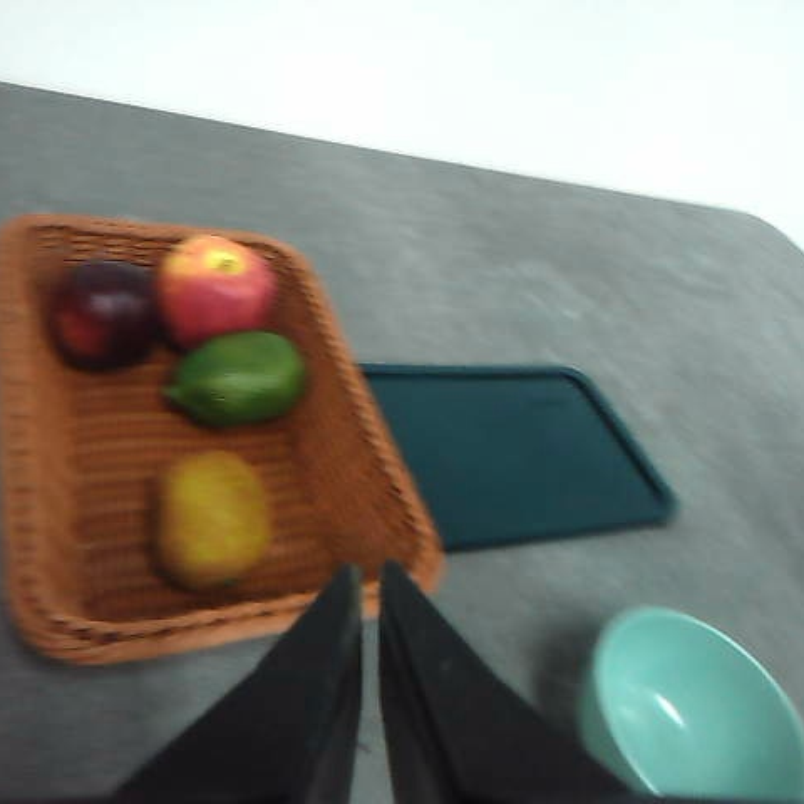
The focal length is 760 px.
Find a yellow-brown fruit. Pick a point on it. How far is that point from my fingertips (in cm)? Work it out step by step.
Where the fingertips would meet: at (377, 585), depth ~ 12.3 cm
Yellow-brown fruit: at (210, 520), depth ~ 35.9 cm
Ahead = object depth - fingertip depth = 35.9 - 12.3 = 23.6 cm
Right of the fingertips ~ -7.7 cm
Down from the fingertips ~ 2.6 cm
Total distance = sqrt(ahead**2 + right**2 + down**2) = sqrt(23.6**2 + (-7.7)**2 + 2.6**2) = 25.0 cm
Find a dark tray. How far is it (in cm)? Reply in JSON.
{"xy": [513, 453], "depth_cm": 55.3}
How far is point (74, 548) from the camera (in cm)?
37.2
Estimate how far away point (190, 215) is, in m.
0.64
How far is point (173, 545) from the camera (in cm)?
35.6
